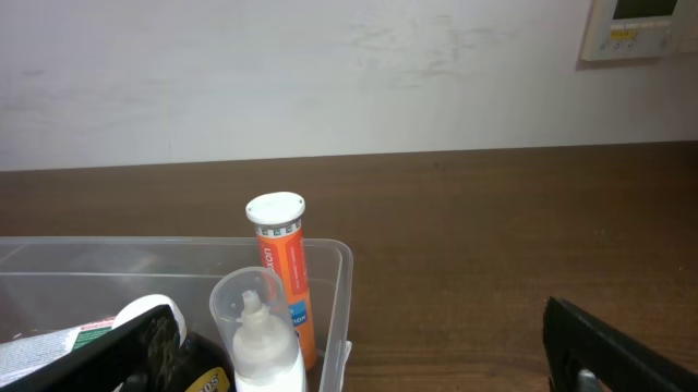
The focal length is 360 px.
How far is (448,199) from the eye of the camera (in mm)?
475

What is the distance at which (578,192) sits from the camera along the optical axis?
0.472 m

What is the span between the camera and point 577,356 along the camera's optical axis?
0.256 feet

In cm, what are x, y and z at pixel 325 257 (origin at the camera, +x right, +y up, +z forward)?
(-1.4, -4.3, 24.0)

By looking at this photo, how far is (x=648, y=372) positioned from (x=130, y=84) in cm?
69.5

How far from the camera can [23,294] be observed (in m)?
0.291

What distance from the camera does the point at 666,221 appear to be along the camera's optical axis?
405mm

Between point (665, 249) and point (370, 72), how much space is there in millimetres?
434

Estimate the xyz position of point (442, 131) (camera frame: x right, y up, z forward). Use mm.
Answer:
(165, 109, 606)

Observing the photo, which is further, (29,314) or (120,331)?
(29,314)

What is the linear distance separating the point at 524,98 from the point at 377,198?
308 millimetres

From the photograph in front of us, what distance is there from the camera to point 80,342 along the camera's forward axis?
0.260m

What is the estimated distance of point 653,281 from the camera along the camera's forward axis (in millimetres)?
327

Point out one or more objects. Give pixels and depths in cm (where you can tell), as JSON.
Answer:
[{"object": "container", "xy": [340, 271], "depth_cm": 22.0}, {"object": "beige wall panel", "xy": [644, 26], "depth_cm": 50.1}, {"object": "orange tube", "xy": [281, 271]}, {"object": "white bottle", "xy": [260, 338], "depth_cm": 14.8}]

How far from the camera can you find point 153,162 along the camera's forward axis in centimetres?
65.0

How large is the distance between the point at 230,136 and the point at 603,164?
60.6cm

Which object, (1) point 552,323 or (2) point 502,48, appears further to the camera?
(2) point 502,48

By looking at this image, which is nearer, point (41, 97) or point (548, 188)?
point (548, 188)
